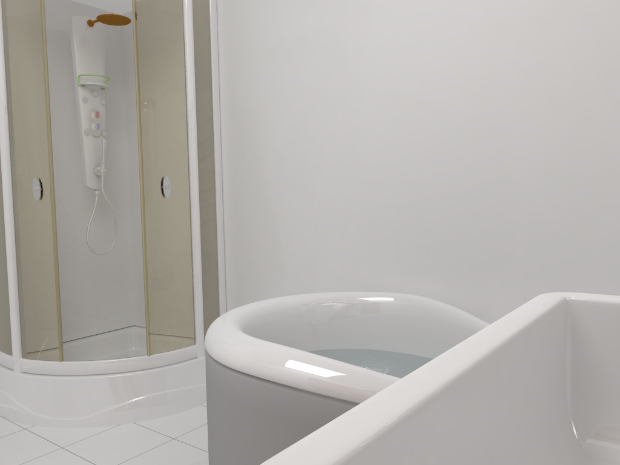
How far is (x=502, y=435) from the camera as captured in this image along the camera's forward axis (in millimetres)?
503

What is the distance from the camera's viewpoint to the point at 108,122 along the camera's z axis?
3.33 metres

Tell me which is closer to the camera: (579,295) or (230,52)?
(579,295)

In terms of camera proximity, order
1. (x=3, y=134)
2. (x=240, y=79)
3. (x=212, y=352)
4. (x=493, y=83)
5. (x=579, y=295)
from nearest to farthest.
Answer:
(x=579, y=295) < (x=212, y=352) < (x=493, y=83) < (x=3, y=134) < (x=240, y=79)

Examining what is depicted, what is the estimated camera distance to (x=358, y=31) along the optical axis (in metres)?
2.37

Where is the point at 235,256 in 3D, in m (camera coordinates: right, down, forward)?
(-0.41, 0.13, 2.93)

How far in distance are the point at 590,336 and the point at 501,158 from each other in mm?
1451

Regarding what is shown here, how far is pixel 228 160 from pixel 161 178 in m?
0.43

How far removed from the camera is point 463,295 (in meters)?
2.16

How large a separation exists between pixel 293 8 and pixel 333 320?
1.49m

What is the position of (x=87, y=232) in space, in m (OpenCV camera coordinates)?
(-1.25, 0.00, 3.02)

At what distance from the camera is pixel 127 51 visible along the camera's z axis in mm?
3363

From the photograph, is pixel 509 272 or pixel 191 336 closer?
pixel 509 272

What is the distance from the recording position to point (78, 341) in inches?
125

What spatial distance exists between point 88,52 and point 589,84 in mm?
2535

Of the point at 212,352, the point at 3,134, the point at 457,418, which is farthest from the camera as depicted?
the point at 3,134

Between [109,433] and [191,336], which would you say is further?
[191,336]

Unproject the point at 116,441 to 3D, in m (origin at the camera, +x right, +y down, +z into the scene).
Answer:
(-0.86, 0.92, 2.37)

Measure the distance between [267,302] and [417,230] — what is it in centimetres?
70

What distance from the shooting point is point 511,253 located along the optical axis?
2038mm

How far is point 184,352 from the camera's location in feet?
8.91

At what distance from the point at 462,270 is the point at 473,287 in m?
0.08

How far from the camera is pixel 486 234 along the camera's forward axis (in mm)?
2089
